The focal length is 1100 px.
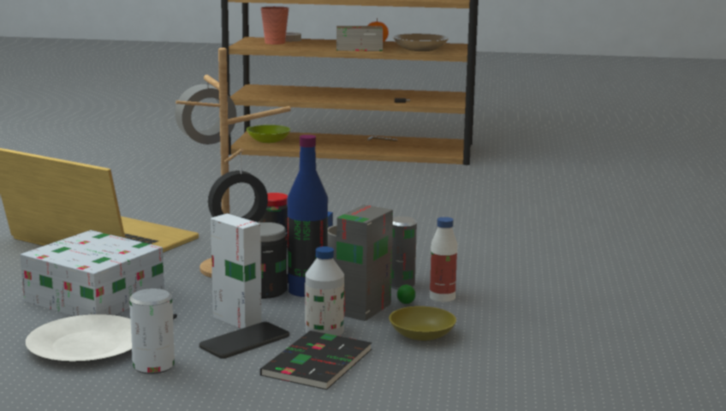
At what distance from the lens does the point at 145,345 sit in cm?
171.6

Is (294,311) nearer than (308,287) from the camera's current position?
No

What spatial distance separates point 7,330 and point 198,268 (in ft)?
1.428

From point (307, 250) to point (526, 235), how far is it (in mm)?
626

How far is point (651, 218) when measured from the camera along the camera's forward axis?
8.499ft

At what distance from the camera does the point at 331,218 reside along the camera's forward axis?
2.299 meters

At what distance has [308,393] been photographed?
1676 mm

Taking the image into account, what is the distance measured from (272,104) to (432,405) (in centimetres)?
160.1

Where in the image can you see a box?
(365, 259)

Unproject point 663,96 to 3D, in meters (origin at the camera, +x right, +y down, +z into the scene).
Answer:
(1.127, -0.410, 4.126)

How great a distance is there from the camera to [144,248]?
6.681 ft

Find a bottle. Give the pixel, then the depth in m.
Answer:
[306, 217], 2.022 m

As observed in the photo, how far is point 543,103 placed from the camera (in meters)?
3.962

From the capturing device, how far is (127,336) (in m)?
1.851

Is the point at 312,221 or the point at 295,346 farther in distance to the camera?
the point at 312,221

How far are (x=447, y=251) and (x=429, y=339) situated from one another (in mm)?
224

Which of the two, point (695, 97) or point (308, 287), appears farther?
point (695, 97)

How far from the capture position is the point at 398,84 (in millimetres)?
4296

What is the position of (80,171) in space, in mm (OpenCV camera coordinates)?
(-557, -67, 2163)
